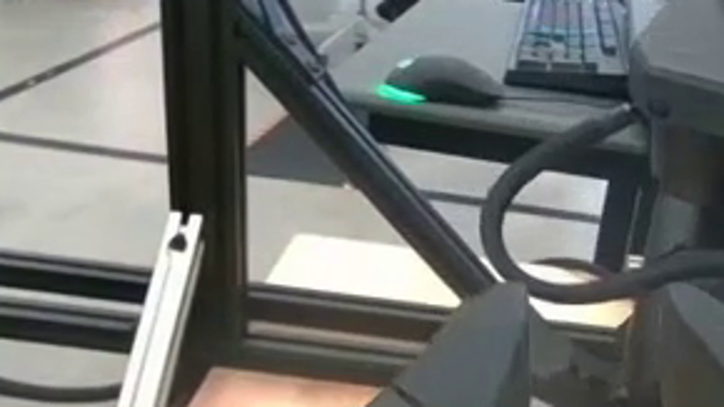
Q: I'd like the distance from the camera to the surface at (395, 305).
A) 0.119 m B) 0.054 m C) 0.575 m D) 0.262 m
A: C) 0.575 m
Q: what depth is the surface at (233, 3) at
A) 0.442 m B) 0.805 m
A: A) 0.442 m
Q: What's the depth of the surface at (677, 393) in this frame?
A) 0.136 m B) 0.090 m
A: B) 0.090 m
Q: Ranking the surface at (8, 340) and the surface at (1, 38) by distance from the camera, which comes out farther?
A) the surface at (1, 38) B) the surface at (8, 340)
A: A) the surface at (1, 38)
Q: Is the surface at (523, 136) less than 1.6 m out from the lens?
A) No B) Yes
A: B) Yes
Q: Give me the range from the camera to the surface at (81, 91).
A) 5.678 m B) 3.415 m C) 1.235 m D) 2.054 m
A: B) 3.415 m
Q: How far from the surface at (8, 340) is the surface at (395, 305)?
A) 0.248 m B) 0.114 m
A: A) 0.248 m
